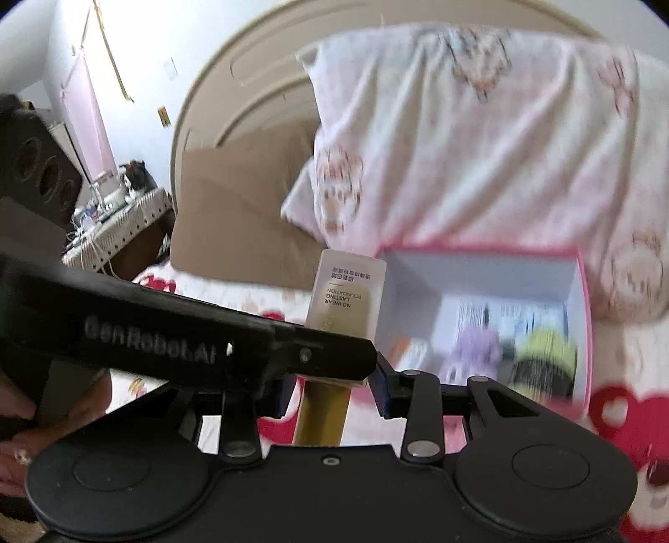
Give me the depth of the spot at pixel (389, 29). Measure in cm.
about 33 cm
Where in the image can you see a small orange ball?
not in the image
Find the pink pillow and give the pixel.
(480, 146)
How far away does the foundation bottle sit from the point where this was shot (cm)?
about 14 cm
